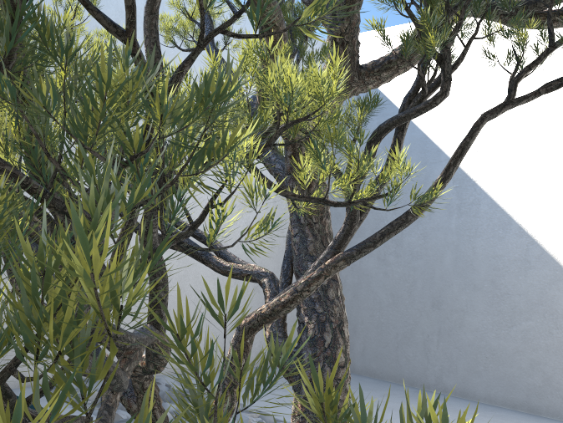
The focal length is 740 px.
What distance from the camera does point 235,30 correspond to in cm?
566

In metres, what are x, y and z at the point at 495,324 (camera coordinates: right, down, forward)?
(1.46, 0.78, 5.10)

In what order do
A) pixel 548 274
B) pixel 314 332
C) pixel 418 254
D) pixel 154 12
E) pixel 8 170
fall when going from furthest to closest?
pixel 418 254 > pixel 548 274 > pixel 314 332 > pixel 154 12 > pixel 8 170

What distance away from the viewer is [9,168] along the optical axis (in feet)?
1.55

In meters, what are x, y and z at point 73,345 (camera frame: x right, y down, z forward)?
(-0.08, 0.05, 0.26)

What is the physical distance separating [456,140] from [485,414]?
1935 millimetres

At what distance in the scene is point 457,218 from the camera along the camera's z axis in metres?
5.37

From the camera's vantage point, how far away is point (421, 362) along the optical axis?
18.0 feet

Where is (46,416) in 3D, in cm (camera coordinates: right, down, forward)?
(-7, 6, 21)

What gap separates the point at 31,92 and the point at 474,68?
17.4 ft

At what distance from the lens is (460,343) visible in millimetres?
5270

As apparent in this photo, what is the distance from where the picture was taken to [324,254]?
1549mm

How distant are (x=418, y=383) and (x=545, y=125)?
203cm

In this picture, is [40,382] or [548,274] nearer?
[40,382]

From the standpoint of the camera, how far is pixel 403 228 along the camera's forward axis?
4.92ft

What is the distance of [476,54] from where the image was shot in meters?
5.38

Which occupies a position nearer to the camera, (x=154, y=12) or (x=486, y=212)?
(x=154, y=12)

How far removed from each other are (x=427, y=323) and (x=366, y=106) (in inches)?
168

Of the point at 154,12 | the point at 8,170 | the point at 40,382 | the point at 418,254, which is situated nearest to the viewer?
the point at 8,170

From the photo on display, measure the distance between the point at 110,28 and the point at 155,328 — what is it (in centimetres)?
80

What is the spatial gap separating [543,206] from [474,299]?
0.79 meters

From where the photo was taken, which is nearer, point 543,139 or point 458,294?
point 543,139

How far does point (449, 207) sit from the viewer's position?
543 cm
